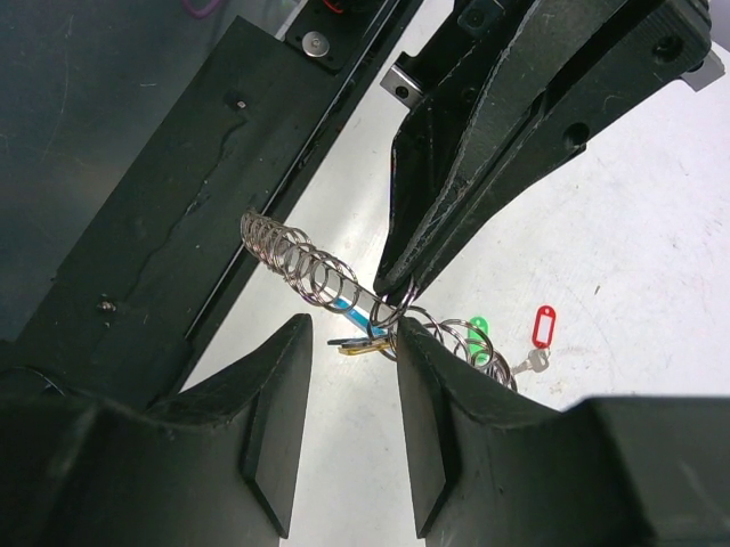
Question: If the camera image is displayed rotated a half-turn, which side, left or right, would the red-tagged key at x=543, y=329 be on relative to the coil?
Answer: left

Question: In a camera frame with z pointing forward, is the z-offset from the red-tagged key at x=543, y=329 to the coil negative or positive?
Answer: negative

Question: Suppose one were moved onto the camera's line of sight to the other, both keeping their distances. Which of the red-tagged key at x=543, y=329 or the coil would do the blocking?
Answer: the coil

Question: If I poke the left side of the red-tagged key at x=543, y=329, as seen in the image, does it move closer to the coil?
Answer: no

